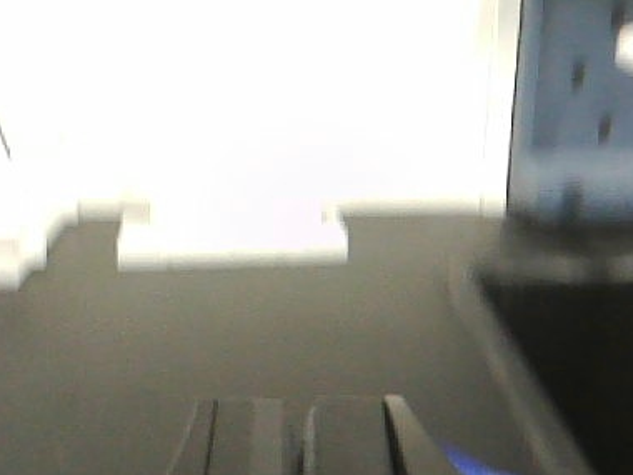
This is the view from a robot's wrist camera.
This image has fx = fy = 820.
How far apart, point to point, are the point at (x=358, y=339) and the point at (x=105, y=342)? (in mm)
About 189 mm.

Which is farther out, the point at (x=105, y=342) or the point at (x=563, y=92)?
The point at (x=563, y=92).

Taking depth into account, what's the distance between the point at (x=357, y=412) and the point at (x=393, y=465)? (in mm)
About 12 mm.

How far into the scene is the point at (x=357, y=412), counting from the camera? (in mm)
About 113 mm.

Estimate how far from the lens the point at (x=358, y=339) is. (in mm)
About 619 mm.

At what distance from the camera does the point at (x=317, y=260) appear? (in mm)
About 769 mm.

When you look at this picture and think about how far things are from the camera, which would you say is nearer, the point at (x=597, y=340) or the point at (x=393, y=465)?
The point at (x=393, y=465).

